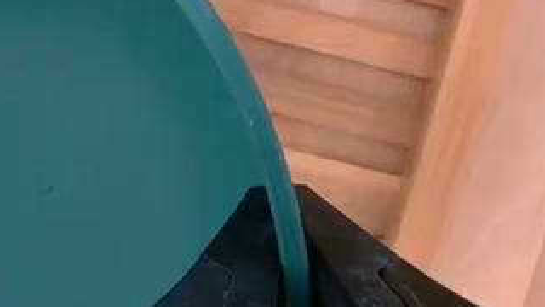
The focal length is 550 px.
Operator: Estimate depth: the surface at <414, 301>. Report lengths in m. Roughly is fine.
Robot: Somewhere near 0.06 m.
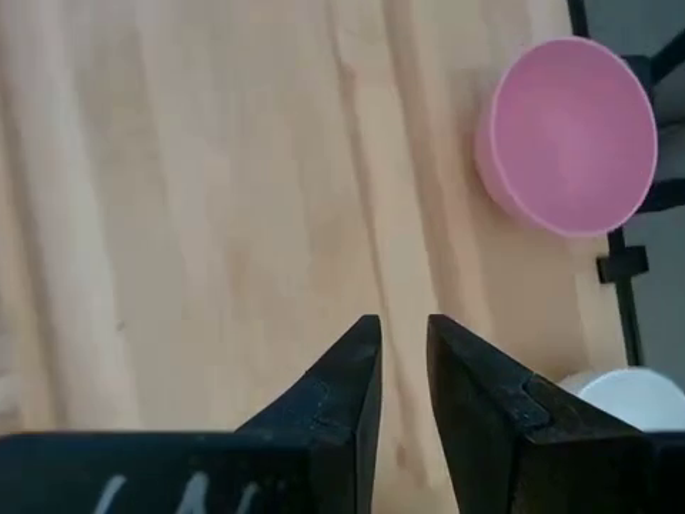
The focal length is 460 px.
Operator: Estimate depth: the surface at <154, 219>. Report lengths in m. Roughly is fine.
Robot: Somewhere near 0.34 m.
